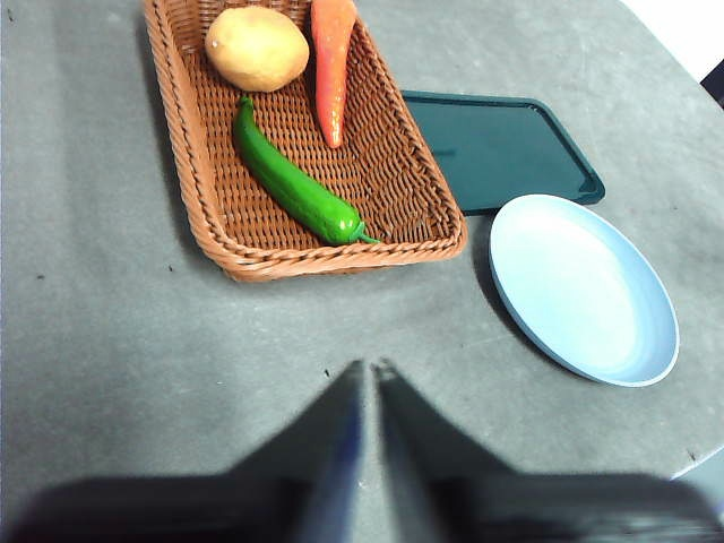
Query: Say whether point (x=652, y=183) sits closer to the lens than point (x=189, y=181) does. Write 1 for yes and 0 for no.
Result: 0
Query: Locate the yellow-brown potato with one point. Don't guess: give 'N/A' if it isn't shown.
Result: (x=258, y=48)
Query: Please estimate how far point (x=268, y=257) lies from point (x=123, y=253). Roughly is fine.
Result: I get 102 millimeters.
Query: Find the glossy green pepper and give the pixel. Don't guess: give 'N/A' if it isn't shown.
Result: (x=292, y=179)
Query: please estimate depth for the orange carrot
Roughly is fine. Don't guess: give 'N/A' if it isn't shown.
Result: The orange carrot sits about 436 millimeters away.
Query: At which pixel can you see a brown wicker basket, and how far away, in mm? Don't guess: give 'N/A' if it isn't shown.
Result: (x=197, y=170), 320 millimeters
